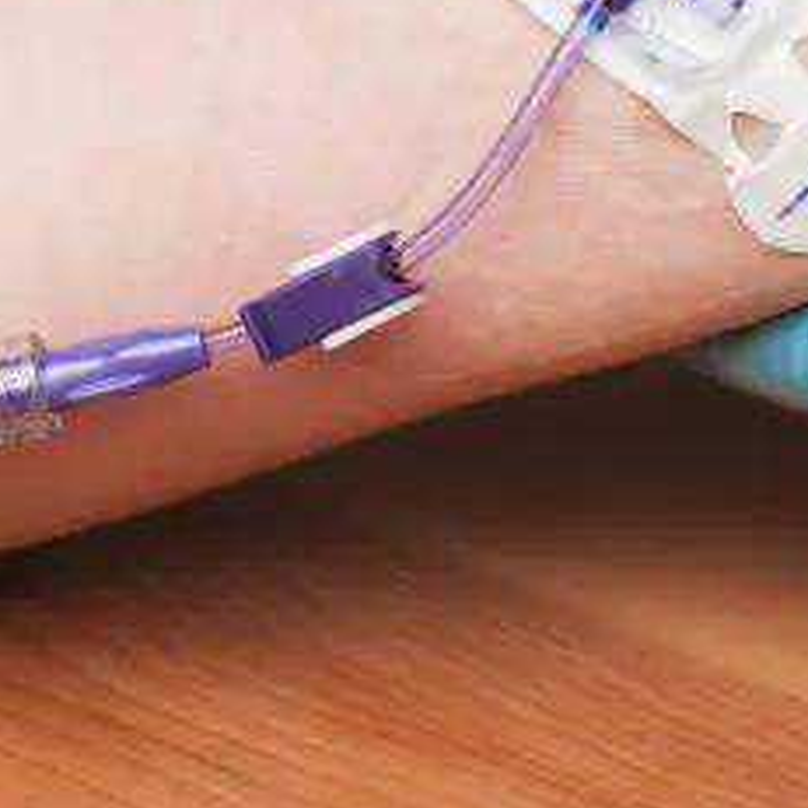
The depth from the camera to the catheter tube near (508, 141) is 0.42 meters.
